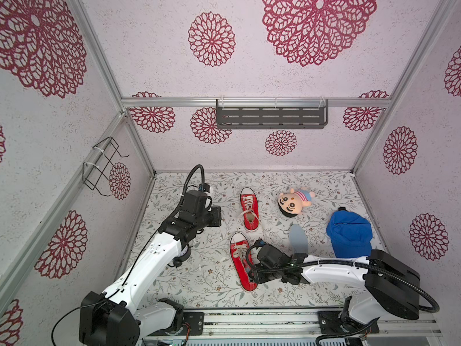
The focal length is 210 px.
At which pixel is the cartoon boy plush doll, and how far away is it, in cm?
(291, 203), 99.0 cm
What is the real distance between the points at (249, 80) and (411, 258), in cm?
97.8
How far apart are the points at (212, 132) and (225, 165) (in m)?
0.234
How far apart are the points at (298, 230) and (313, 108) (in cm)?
56.7
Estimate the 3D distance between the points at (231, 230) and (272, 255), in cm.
37.2
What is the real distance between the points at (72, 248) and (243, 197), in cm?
68.4
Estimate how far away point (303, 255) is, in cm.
63.0
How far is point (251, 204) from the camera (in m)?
1.046
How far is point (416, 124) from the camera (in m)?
0.846
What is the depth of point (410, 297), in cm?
44.1
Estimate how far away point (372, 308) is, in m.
0.547
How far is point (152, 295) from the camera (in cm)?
81.8
